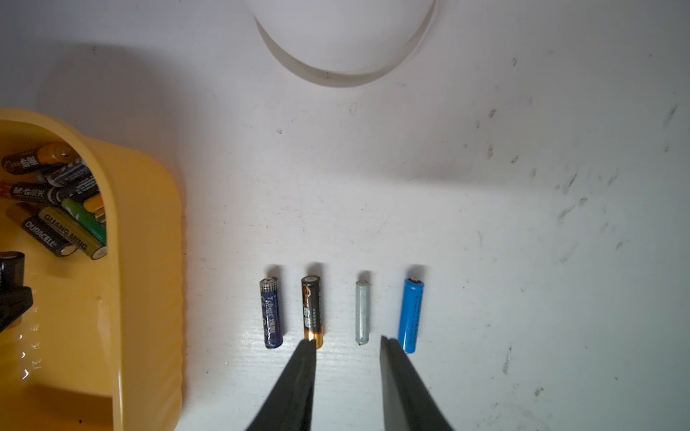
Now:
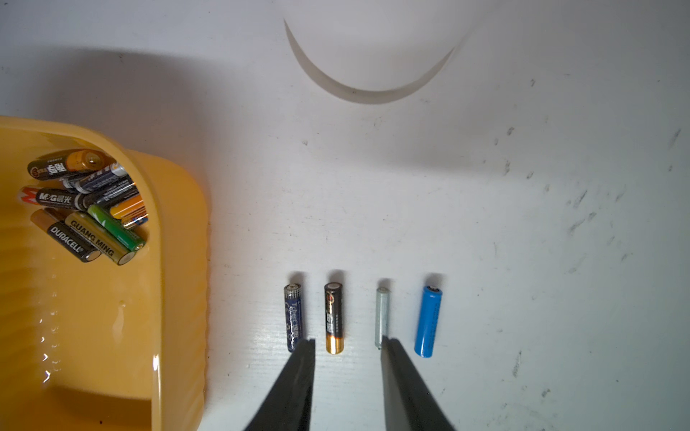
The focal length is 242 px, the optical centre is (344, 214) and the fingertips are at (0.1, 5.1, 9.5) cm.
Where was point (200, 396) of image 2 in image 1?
[176, 394]
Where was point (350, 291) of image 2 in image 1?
[329, 284]
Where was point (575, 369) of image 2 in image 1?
[569, 366]
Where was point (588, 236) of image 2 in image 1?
[580, 223]
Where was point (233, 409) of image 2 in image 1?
[212, 408]
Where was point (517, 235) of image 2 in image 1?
[503, 223]
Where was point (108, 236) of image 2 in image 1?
[82, 230]
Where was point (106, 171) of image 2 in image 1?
[77, 163]
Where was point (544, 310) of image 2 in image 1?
[534, 303]
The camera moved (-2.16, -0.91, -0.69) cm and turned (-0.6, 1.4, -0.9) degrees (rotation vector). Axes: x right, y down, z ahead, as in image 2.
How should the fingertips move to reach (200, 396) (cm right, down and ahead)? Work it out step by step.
Match in image 1: (176, 394)
Lens distortion: small
Corrected for the turn = (176, 394) rotated by (0.6, -1.4, 0.9) degrees = (166, 390)
Disparity in x = 166 - 200 = -34 px
Pixels from centre = 166 - 344 = -178 px
Depth = (focal length * move right - pixels from centre * move ahead) / disparity = (242 * (-2.16) - (-178) * (-0.69)) / (-34) = (-522.72 - 122.82) / (-34) = -645.54 / (-34) = 19.0 cm
Right of the camera ≈ -11.3 cm
Down from the camera ≈ 13.4 cm
From the fingertips = (right, down, depth) - fingertips = (-11.3, 13.4, 19.0) - (0.1, 5.1, 9.5) = (-11.4, 8.3, 9.5) cm
Between the fingers? no
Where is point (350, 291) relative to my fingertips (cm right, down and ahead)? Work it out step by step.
Match in image 1: (329, 284)
Lens distortion: small
Corrected for the turn = (329, 284) rotated by (0.6, -1.4, 0.9) degrees = (322, 281)
Disparity in x = 322 - 350 = -28 px
Pixels from centre = 322 - 344 = -22 px
Depth = (focal length * move right - pixels from centre * move ahead) / disparity = (242 * (-2.16) - (-22) * (-0.69)) / (-28) = (-522.72 - 15.18) / (-28) = -537.9 / (-28) = 19.2 cm
Right of the camera ≈ 0.5 cm
Down from the camera ≈ 5.7 cm
From the fingertips = (right, down, depth) - fingertips = (0.5, 5.7, 19.2) - (0.1, 5.1, 9.5) = (0.4, 0.6, 9.7) cm
Between the fingers? no
